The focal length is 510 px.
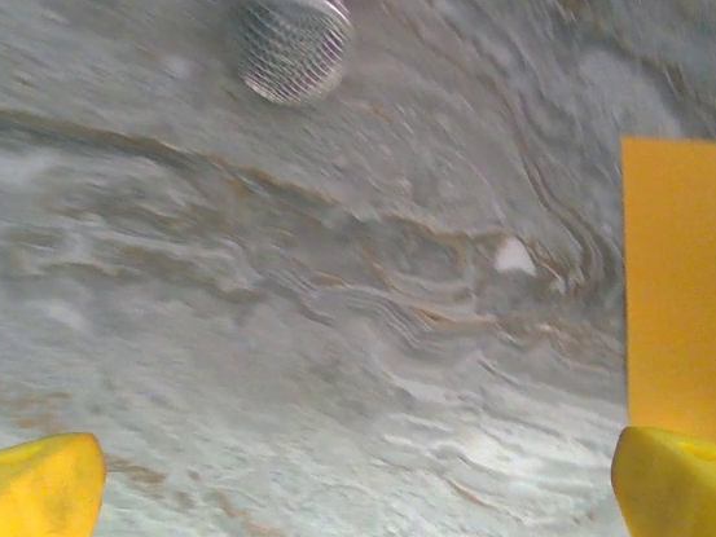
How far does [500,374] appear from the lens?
0.790 ft

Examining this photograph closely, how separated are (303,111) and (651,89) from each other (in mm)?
199

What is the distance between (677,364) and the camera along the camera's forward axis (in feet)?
0.873

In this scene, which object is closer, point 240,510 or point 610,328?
point 240,510

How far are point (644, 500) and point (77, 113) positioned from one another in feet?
0.761

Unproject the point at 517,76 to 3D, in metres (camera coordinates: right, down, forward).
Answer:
(0.083, -0.100, 0.265)

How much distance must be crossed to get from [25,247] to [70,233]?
0.018 m

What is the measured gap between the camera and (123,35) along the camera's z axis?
0.218m

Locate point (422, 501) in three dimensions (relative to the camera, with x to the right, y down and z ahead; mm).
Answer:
(29, 103, 224)

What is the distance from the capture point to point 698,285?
276 millimetres

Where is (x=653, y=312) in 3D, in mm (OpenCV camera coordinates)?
(154, 23, 266)

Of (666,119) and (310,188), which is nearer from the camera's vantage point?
(310,188)

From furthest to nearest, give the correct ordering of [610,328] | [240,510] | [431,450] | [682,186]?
[682,186] → [610,328] → [431,450] → [240,510]

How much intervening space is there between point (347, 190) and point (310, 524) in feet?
0.477

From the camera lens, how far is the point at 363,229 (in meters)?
0.233

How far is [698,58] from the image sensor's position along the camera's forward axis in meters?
0.297

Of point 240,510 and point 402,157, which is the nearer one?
point 240,510

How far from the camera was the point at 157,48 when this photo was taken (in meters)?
0.221

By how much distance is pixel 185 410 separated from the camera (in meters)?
0.205

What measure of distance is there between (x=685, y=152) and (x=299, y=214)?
8.73 inches

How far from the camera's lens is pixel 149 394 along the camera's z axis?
0.664ft

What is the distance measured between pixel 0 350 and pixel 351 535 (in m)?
0.160

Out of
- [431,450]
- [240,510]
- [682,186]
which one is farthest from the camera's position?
[682,186]
